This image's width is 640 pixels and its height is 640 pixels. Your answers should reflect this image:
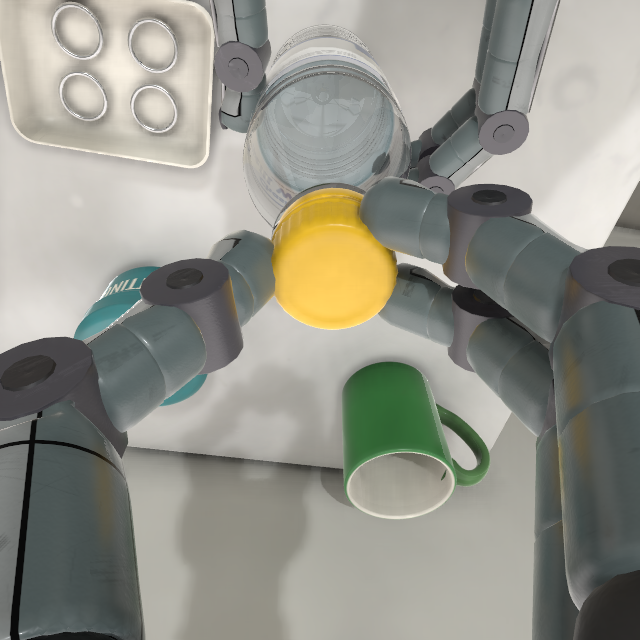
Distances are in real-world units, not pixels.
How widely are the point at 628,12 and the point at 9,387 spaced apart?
34.0cm

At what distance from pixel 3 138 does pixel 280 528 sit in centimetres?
35.5

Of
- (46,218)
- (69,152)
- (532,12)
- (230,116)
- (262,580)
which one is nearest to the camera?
(532,12)

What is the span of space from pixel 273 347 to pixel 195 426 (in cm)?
11.8

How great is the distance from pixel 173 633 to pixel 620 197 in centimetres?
42.8

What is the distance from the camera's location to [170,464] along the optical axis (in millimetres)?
473

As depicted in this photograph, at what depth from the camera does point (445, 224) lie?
0.10 meters

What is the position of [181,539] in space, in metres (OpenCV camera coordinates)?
(-0.113, 0.179, 0.417)

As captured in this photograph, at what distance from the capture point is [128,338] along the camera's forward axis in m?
0.09

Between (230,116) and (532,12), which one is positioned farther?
(230,116)

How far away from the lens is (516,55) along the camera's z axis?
0.538 feet

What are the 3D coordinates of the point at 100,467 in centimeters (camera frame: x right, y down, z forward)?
(-3.0, 2.0, 7.1)

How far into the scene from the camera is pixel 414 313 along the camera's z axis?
120mm

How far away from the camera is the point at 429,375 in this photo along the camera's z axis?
16.84 inches

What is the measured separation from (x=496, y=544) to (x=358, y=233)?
0.44 metres

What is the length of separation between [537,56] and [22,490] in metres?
0.18

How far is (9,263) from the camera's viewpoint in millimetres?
363

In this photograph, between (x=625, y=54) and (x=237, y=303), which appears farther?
(x=625, y=54)

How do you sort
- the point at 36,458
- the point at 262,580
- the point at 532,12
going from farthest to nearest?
the point at 262,580 > the point at 532,12 > the point at 36,458

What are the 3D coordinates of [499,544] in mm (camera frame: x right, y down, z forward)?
(163, 204, 464)

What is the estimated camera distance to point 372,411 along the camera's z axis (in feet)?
1.22

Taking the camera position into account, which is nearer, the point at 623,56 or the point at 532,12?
the point at 532,12

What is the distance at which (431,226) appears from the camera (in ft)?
0.34
